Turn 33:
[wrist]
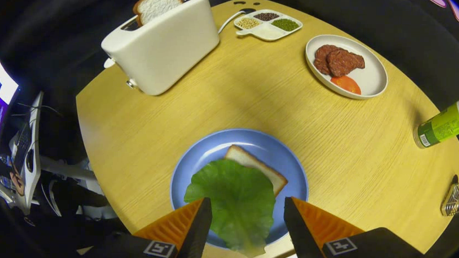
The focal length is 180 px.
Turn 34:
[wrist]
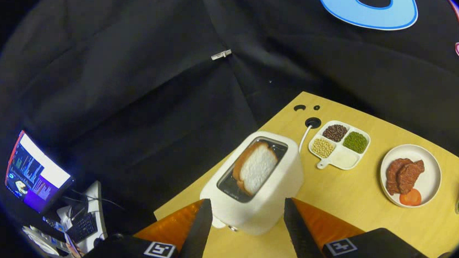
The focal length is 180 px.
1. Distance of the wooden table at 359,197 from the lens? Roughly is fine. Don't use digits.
Thirty-two centimetres.
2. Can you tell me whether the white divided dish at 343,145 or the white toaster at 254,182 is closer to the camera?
The white toaster.
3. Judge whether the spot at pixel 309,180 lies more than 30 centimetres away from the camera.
Yes.
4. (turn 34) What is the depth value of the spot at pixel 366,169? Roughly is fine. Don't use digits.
Thirty-six centimetres.
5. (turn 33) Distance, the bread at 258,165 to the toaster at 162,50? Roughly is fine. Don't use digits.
Twenty-eight centimetres.
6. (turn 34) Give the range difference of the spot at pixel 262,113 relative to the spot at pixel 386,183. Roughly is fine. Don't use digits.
Seventy-one centimetres.
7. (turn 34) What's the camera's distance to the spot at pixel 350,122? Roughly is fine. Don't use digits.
Fifty centimetres.
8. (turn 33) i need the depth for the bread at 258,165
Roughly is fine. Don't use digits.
Twenty-six centimetres.
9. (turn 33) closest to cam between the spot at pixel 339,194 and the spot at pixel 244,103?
The spot at pixel 339,194.
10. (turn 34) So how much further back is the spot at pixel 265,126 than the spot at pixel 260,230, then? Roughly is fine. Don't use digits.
Thirty-four centimetres.
